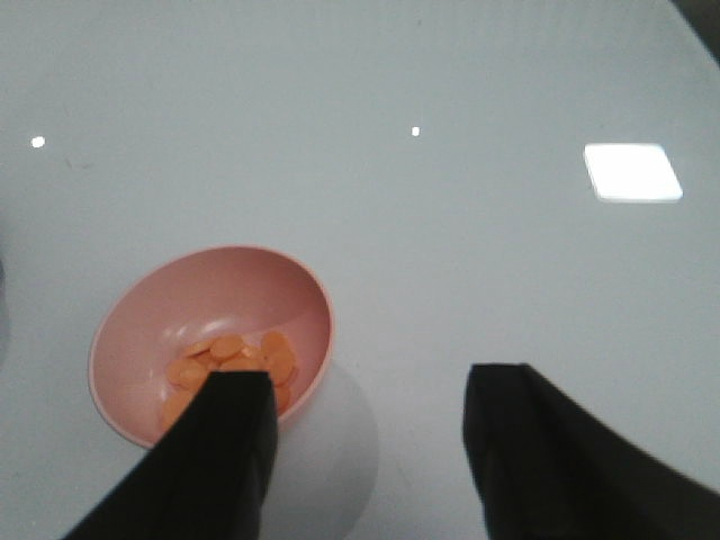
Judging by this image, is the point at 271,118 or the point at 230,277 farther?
the point at 271,118

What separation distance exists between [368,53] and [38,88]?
35.6cm

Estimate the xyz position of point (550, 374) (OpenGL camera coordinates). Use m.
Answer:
(0.121, -0.073, -0.348)

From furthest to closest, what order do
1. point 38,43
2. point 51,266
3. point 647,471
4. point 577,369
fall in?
point 38,43, point 51,266, point 577,369, point 647,471

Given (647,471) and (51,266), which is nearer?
(647,471)

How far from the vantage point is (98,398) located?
11.11 inches

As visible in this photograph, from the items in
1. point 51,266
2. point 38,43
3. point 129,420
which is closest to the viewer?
point 129,420

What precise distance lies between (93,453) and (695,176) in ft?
1.613

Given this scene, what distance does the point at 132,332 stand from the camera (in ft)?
1.096

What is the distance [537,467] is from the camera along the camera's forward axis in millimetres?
87

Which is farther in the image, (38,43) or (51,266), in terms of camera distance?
(38,43)

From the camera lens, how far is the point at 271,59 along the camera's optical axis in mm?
617

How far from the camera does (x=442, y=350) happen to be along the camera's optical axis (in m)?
0.361

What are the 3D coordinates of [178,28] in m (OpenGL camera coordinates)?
(-0.215, 0.276, -0.674)

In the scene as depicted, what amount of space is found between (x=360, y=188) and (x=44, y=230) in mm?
260

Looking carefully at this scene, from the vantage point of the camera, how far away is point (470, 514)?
0.295 metres

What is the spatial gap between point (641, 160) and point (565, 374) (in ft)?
0.766

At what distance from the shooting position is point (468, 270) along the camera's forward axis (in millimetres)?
405

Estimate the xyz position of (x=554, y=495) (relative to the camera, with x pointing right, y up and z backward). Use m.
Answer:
(0.029, -0.035, -0.082)

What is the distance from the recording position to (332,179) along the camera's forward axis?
47.9cm

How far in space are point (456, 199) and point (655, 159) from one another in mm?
180

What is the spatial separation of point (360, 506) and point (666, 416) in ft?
0.609

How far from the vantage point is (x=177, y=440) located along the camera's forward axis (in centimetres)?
9.1
